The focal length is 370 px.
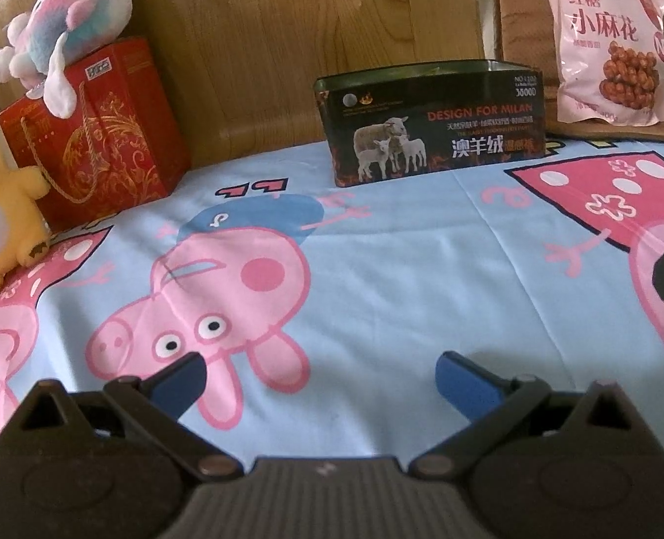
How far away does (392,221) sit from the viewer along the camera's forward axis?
0.246m

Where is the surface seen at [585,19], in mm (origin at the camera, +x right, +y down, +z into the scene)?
(286, -279, 261)

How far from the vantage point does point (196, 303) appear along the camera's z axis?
217 millimetres

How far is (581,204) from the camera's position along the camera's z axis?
219 millimetres

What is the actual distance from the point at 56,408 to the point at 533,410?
11.7 centimetres

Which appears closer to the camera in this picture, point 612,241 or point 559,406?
point 559,406

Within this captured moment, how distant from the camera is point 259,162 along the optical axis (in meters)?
0.397

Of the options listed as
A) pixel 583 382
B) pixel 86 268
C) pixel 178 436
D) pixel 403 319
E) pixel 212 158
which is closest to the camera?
pixel 178 436

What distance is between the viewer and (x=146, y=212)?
0.350 meters

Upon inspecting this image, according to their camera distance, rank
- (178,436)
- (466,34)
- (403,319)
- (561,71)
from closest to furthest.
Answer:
(178,436)
(403,319)
(561,71)
(466,34)

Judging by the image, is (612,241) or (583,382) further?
(612,241)

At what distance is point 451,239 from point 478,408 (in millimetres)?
136

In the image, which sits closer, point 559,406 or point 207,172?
point 559,406

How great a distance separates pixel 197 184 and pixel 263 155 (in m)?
0.086

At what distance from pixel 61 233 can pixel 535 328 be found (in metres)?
0.511

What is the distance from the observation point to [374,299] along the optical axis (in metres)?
0.191

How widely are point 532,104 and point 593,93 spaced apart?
0.536 feet

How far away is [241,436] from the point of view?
0.142 metres

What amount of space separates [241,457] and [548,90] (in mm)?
496

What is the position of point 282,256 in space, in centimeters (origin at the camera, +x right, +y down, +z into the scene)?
(-3.2, -0.9, 23.8)

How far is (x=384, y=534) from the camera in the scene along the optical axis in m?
0.043

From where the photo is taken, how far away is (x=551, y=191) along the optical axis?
240 millimetres

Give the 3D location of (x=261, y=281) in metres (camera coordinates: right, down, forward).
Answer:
(-0.043, 0.007, 0.222)
